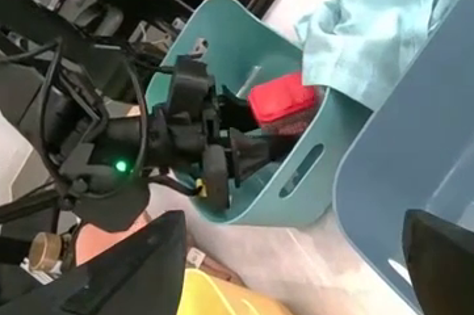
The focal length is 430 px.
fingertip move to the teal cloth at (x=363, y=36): Right 0.08 metres / up 0.02 metres / forward 0.27 metres
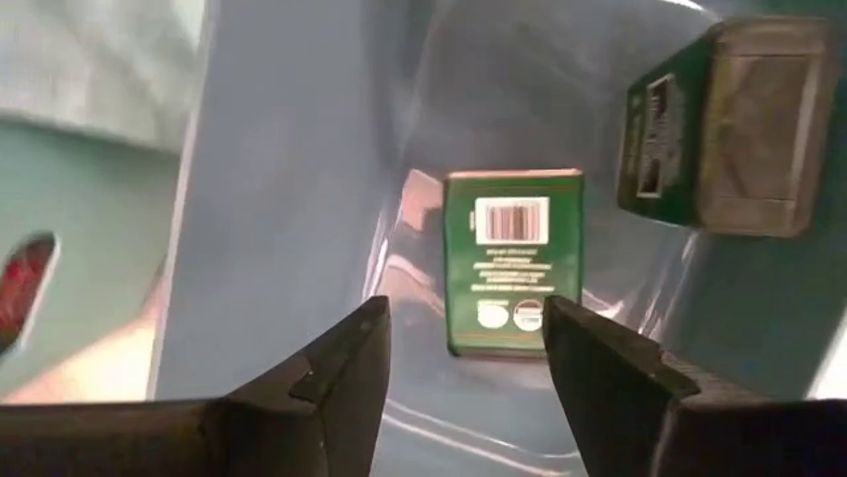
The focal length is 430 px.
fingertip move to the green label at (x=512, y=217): Right 0.03 metres / up 0.00 metres / forward 0.08 metres
